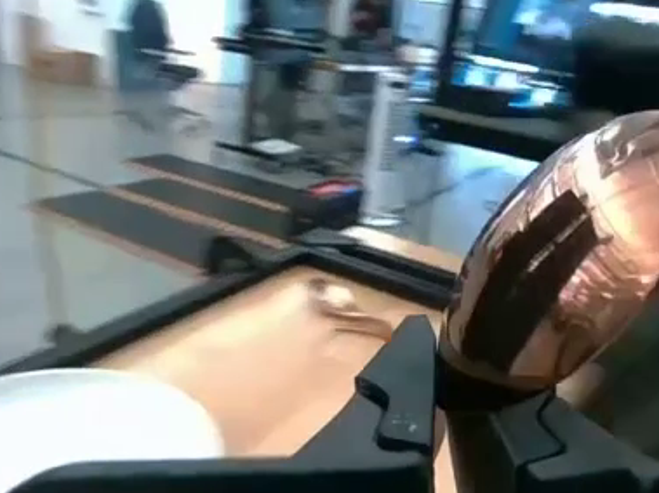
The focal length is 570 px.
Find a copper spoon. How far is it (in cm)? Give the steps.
Pixel: (583, 252)
Opposite edges: (509, 198), (646, 300)
Apparent size = √((646 - 509)² + (300 - 198)²) = 171 px
Real size ≈ 2.3 cm
Depth = focal length × real size / apparent size = 570 × 2.3 / 171 = 7.7 cm
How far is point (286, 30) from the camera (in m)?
4.094
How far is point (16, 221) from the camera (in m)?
2.779
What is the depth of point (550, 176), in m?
0.078
